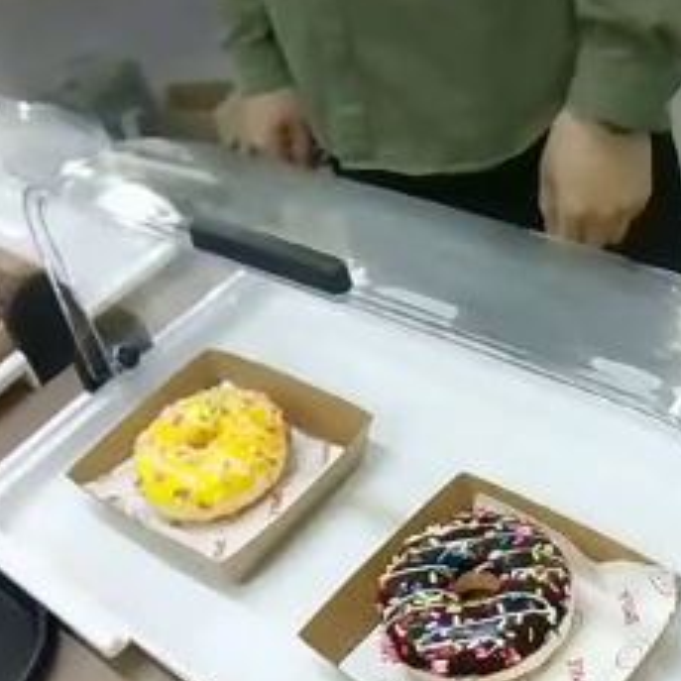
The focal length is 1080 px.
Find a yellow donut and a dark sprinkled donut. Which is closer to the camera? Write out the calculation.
Yellow donut: pixel (212, 453), depth: about 60.5 cm
Dark sprinkled donut: pixel (474, 590), depth: about 50.1 cm
Comparison: 50.1 < 60.5
Closer to the camera: dark sprinkled donut
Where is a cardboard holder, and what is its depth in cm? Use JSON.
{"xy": [316, 411], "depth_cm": 63.1}
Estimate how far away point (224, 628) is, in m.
0.56
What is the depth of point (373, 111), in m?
0.86
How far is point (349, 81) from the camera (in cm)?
85.2
